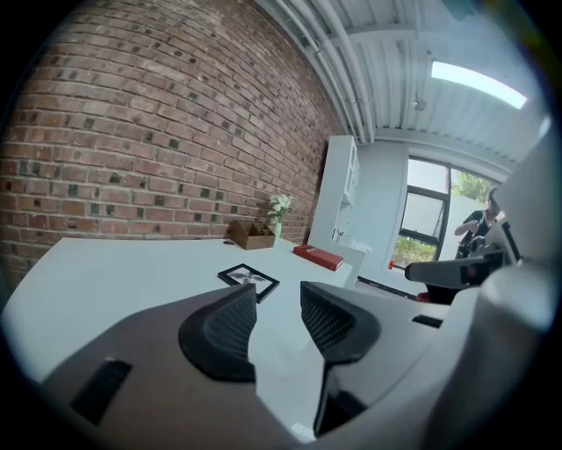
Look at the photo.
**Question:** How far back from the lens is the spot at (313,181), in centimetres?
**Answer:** 132.4 centimetres

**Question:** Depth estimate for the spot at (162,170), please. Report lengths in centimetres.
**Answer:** 39.6 centimetres

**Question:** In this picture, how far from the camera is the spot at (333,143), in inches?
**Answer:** 50.1 inches

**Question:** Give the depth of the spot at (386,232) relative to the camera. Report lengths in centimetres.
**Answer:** 190.5 centimetres

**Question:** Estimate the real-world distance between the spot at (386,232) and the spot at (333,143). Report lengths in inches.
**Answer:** 68.8 inches

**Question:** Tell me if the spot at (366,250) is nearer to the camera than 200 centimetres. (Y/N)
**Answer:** Y

